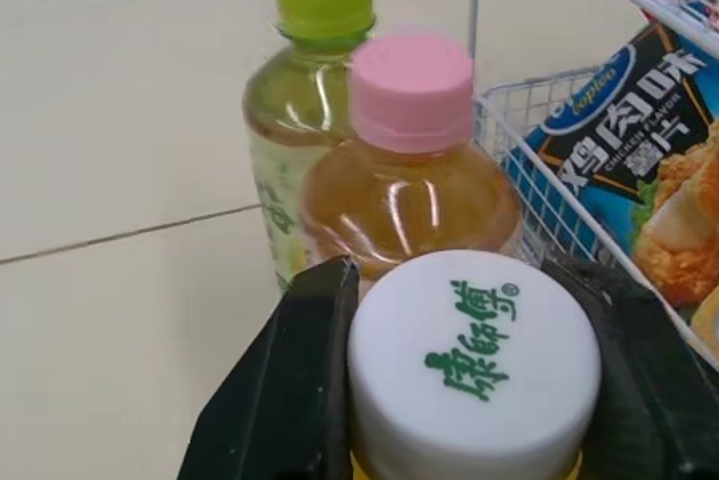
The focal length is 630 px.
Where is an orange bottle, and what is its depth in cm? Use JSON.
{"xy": [406, 189], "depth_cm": 14.8}
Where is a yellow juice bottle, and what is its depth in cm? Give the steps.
Location: (475, 360)
Opposite edges: (353, 424), (585, 424)
Size in pixels = 585 - 353 = 232 px
Physical size ≈ 2.6 cm
Distance from the camera = focal length · physical size / size in pixels = 630 · 2.6 / 232 = 7.1 cm
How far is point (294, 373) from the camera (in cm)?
6.5
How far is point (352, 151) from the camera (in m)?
0.156
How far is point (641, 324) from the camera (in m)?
0.073
